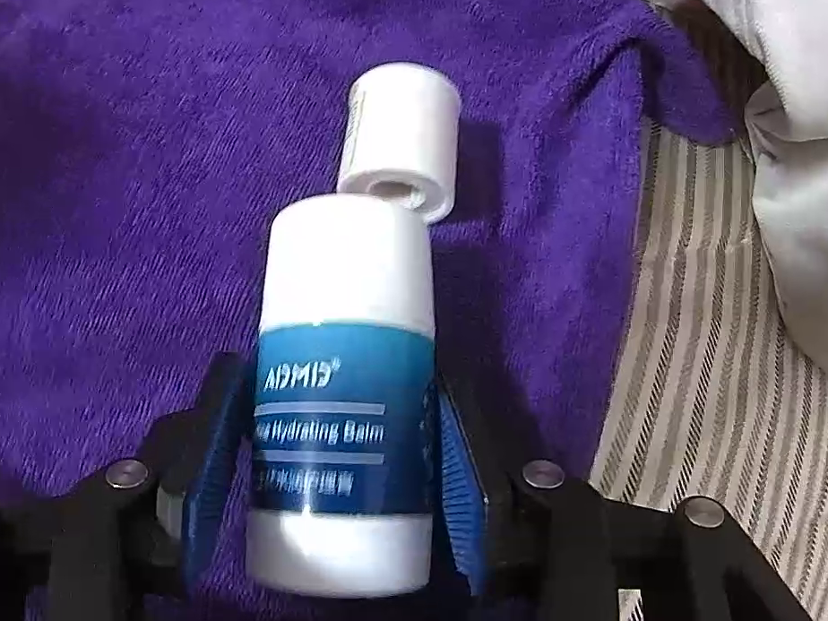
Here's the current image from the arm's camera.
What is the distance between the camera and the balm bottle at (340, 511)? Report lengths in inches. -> Looks like 3.2 inches.
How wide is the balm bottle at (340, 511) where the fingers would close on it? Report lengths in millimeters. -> About 32 millimeters across.
